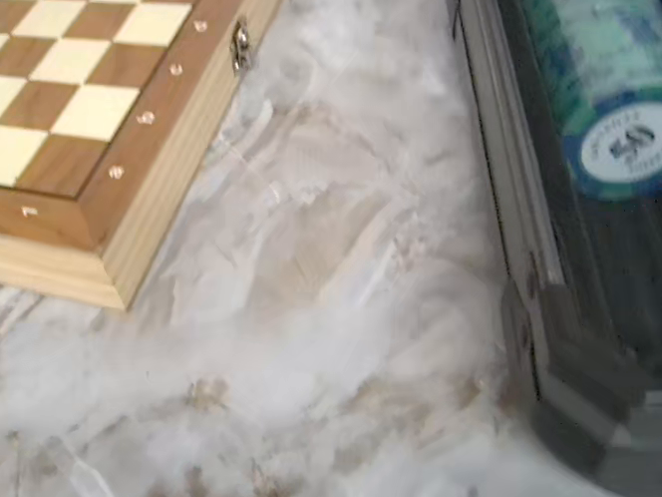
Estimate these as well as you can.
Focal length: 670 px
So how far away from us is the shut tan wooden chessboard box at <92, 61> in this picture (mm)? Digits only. 248
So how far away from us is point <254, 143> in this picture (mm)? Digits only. 259
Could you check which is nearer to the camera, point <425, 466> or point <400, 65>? point <425, 466>
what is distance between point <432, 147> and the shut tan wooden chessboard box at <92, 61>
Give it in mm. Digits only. 133
